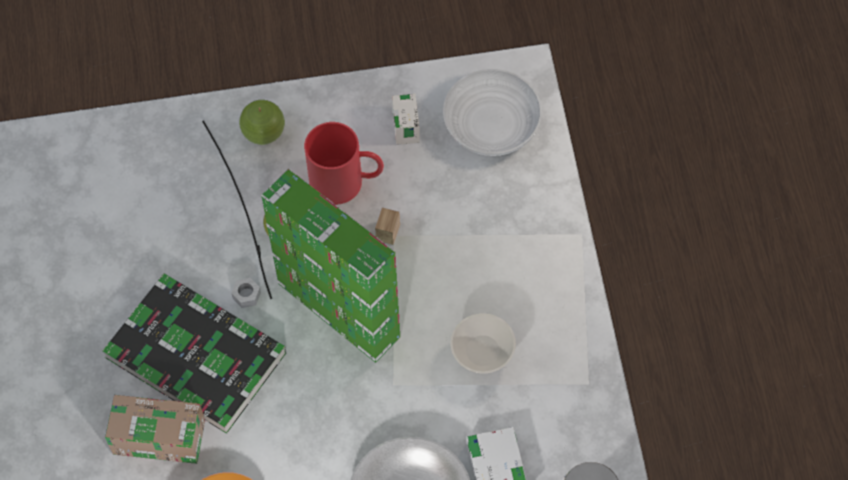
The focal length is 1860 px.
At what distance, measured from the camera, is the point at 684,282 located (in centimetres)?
361.2

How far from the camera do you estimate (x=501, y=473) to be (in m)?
2.699

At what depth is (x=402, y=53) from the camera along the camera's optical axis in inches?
152.03

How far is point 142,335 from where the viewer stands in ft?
9.215

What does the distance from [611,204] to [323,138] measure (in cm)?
95.2

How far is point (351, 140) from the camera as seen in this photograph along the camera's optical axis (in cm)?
289.4

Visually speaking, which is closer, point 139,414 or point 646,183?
point 139,414

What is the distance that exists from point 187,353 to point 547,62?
76.9 centimetres

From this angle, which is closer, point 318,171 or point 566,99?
point 318,171

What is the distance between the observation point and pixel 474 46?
12.687 feet

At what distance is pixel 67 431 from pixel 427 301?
576 mm

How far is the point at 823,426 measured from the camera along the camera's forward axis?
3.471 meters

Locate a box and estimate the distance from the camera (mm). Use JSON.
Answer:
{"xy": [155, 429], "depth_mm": 2691}

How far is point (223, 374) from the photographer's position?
9.114 feet

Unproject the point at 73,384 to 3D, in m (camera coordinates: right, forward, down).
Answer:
(-0.528, 2.802, 0.218)

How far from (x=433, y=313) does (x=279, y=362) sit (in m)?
0.247

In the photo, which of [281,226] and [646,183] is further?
[646,183]

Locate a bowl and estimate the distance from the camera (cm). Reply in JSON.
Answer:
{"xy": [492, 112], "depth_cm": 300.6}

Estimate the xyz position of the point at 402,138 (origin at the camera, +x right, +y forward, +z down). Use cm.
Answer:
(-3.4, 296.8, -16.2)
